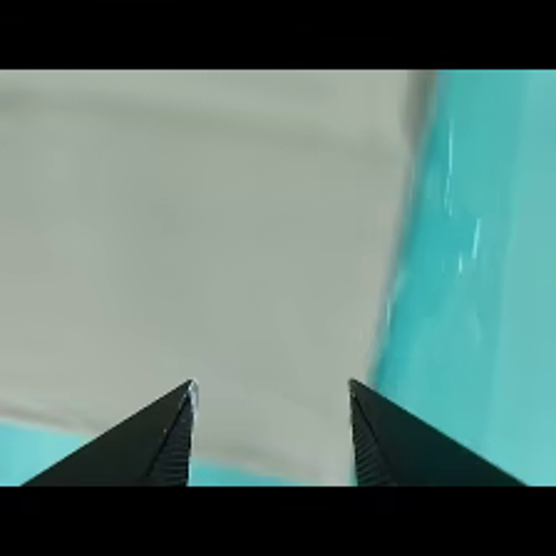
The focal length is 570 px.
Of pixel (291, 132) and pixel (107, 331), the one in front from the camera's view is pixel (291, 132).
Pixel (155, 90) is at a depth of 36 cm.
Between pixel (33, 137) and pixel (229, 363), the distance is 20 cm.
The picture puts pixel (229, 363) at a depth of 39 cm.
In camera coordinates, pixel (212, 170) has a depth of 36 cm.
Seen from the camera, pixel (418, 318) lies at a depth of 36 cm.
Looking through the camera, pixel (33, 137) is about 38 cm away.
